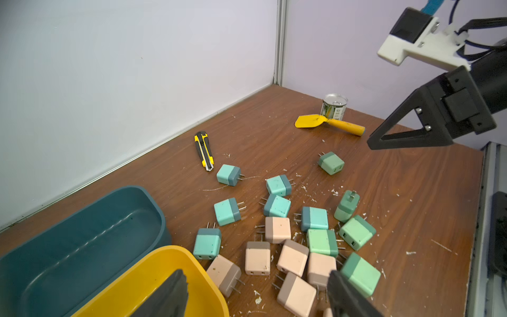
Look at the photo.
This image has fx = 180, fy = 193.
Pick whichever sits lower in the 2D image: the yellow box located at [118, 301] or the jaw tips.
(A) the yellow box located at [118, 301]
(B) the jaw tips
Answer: (A) the yellow box located at [118, 301]
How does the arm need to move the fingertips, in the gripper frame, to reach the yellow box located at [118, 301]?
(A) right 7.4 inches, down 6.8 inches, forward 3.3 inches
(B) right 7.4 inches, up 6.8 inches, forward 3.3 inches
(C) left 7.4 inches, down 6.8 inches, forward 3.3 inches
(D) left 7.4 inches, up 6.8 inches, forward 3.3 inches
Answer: (C) left 7.4 inches, down 6.8 inches, forward 3.3 inches
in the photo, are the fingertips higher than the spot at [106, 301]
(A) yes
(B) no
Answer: (A) yes
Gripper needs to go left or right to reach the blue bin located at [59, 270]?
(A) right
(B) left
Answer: (B) left
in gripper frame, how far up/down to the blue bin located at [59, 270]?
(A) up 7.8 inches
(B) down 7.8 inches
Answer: (B) down 7.8 inches
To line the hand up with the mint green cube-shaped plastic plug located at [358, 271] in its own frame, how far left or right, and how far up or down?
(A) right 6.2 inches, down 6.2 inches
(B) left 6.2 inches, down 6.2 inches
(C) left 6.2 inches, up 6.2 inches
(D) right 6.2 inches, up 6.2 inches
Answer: (A) right 6.2 inches, down 6.2 inches
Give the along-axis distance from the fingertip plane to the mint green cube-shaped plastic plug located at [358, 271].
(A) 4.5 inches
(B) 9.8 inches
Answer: (A) 4.5 inches
